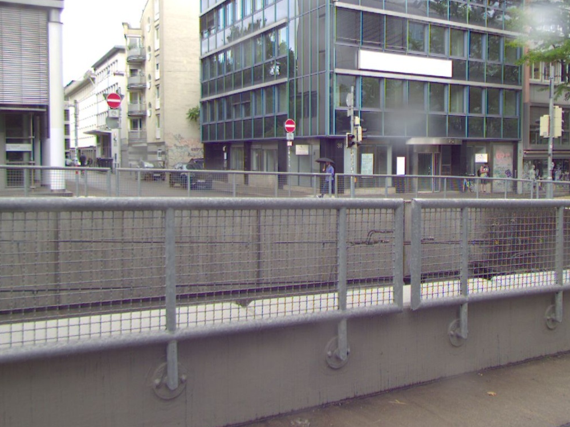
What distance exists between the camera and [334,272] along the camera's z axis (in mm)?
13090

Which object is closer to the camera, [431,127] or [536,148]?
[431,127]

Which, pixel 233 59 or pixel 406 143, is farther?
pixel 233 59

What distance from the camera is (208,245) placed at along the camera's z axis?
1142 centimetres

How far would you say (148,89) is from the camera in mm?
56523

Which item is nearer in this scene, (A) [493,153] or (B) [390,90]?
(B) [390,90]

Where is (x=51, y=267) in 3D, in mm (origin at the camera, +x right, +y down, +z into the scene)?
(-4100, 897, 10040)

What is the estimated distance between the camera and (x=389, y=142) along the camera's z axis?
2974cm

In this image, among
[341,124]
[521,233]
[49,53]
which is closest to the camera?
[521,233]

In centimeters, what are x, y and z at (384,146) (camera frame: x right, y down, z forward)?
(544, -352, 3024)

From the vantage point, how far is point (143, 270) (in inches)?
427

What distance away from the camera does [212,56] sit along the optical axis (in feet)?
129

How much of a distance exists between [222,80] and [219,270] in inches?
1129

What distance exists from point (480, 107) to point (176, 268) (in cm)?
2624

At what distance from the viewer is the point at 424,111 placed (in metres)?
30.2

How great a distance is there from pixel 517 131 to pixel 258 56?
16535mm

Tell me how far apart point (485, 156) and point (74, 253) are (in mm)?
28616

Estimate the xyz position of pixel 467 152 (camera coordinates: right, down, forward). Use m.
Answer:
(11.52, -3.69, 35.03)

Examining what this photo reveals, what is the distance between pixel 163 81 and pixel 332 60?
96.8ft

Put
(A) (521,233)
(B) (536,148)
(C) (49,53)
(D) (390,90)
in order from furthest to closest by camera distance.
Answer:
1. (B) (536,148)
2. (D) (390,90)
3. (C) (49,53)
4. (A) (521,233)

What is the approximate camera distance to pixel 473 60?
31818 mm

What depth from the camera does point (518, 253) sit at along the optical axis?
3907mm

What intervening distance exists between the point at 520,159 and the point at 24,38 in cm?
2951
